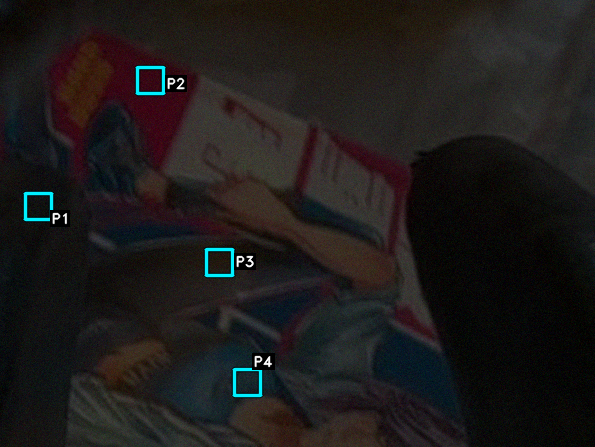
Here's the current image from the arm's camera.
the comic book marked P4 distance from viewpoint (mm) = 248
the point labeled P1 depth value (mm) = 84
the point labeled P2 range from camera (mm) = 320
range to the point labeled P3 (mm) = 273
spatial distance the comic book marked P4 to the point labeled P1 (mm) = 170
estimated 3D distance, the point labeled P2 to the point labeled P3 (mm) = 82
